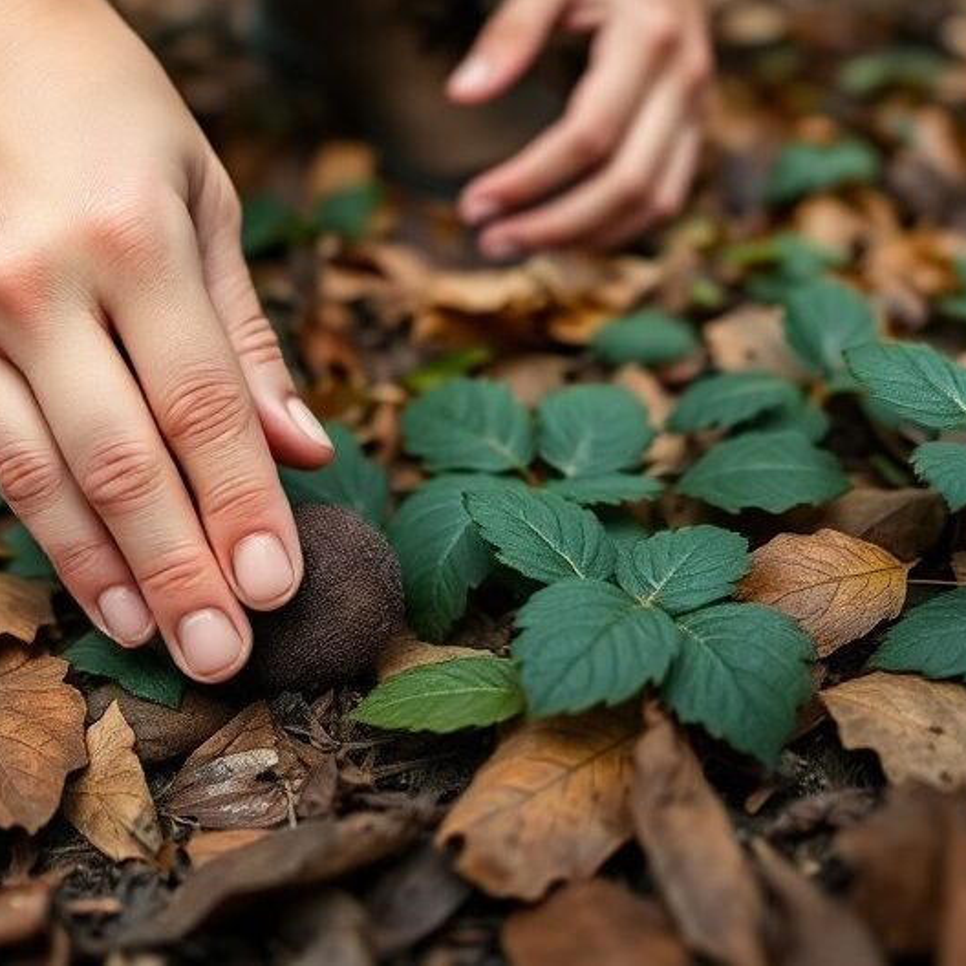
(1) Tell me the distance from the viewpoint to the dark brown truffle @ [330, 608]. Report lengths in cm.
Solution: Roughly 36.2 centimetres.
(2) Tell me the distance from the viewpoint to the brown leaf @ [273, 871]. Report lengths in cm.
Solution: Roughly 31.5 centimetres.
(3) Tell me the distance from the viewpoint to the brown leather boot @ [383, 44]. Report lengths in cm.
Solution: Roughly 66.0 centimetres.
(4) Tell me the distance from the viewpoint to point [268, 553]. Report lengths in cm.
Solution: Roughly 35.3 centimetres.
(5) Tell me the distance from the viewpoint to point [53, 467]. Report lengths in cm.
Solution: Roughly 35.7 centimetres.
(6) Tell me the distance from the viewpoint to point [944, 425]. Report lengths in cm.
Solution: Roughly 37.4 centimetres.
